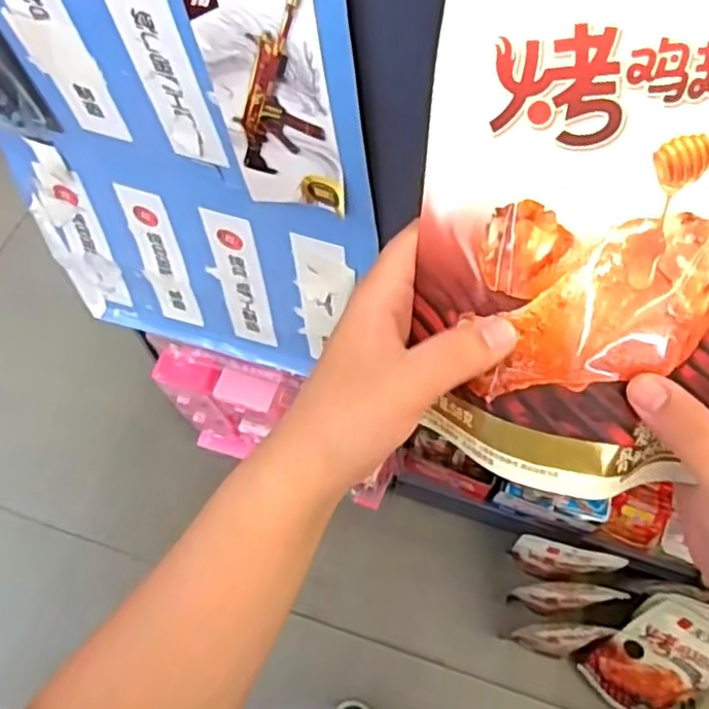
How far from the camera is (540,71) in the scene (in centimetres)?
25.5

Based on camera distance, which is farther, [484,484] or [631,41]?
[484,484]

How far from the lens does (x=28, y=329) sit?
171.0 cm

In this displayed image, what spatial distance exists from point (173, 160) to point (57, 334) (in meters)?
1.351

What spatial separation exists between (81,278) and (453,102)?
0.605 meters

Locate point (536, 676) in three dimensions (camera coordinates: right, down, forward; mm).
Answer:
(311, 534, 1264)

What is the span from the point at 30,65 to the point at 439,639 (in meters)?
1.151

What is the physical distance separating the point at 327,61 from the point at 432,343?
19.5 centimetres

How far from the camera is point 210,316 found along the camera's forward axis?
75.0 cm

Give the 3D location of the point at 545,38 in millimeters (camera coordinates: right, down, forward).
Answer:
(73, -121, 251)

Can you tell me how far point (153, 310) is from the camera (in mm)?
773

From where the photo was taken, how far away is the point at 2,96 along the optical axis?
528mm

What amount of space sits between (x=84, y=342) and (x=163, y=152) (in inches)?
52.90

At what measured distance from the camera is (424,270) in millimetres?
308

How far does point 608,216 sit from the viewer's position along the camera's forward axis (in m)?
0.265

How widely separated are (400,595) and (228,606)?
43.03 inches

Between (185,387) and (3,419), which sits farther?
(3,419)

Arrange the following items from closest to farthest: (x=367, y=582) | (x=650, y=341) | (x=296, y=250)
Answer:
1. (x=650, y=341)
2. (x=296, y=250)
3. (x=367, y=582)

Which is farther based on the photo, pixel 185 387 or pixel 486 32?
pixel 185 387

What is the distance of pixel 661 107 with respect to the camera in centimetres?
25.0

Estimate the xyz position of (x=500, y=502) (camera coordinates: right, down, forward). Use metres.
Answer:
(0.239, 0.233, 1.171)

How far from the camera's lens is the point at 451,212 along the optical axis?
291 millimetres

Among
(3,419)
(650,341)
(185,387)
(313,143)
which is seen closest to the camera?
(650,341)
